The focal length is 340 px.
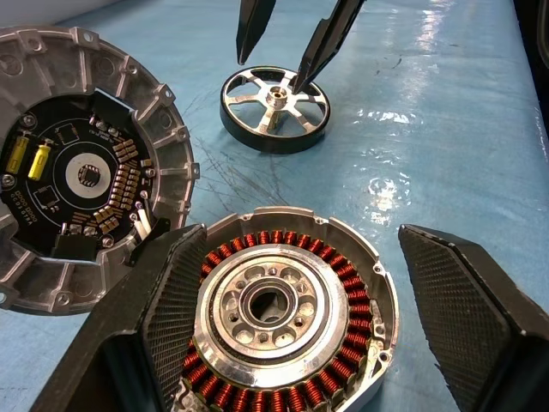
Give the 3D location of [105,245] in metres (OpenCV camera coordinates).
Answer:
(-0.059, 0.013, 0.119)

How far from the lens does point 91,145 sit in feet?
0.376

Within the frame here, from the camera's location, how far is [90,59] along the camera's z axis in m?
0.108

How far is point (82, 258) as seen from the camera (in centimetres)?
11.2

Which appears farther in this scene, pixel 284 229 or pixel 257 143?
pixel 257 143

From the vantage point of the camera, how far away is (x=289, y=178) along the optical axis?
21.9 cm

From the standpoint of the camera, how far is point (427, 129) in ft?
0.826

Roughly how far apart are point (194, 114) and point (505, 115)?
247 mm

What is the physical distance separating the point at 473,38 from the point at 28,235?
45.0 centimetres

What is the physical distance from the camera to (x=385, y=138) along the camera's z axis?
24.6 cm

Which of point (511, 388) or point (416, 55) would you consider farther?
point (416, 55)

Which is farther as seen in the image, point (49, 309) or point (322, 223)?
point (322, 223)

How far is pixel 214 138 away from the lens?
0.257 meters

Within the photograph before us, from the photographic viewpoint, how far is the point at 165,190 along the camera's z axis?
13.8 cm

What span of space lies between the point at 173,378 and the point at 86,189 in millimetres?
71

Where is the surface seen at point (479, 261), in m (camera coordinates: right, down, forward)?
(0.046, 0.012, 0.075)

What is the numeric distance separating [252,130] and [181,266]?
0.543ft

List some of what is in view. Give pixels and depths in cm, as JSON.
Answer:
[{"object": "motor housing", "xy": [283, 300], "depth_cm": 13.8}, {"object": "lid", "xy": [81, 172], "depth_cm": 11.2}]
